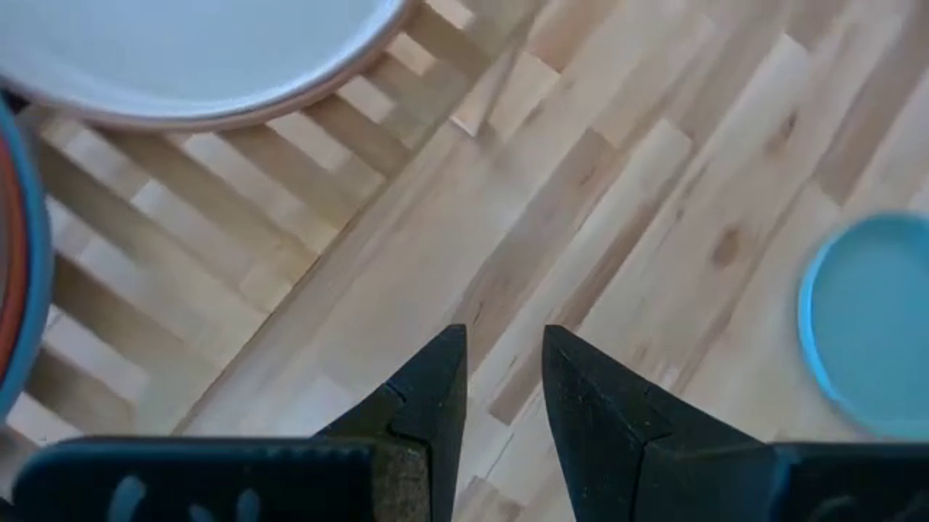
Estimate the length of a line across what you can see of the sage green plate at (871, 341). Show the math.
True span ≈ 17.1 cm
Edges: (862, 219), (862, 425)
Span in the image = 425 − 219 = 206 px
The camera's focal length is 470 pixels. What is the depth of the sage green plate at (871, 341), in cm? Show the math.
Distance from the camera = focal length × true span ÷ span in the image = 470 × 17.1 ÷ 206 = 39.0 cm
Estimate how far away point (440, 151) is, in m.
0.364
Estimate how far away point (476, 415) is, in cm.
34.5
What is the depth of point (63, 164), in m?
0.169
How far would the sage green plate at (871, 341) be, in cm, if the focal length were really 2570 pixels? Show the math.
Distance from the camera = focal length × true span ÷ span in the image = 2570 × 17.1 ÷ 206 = 213.3 cm
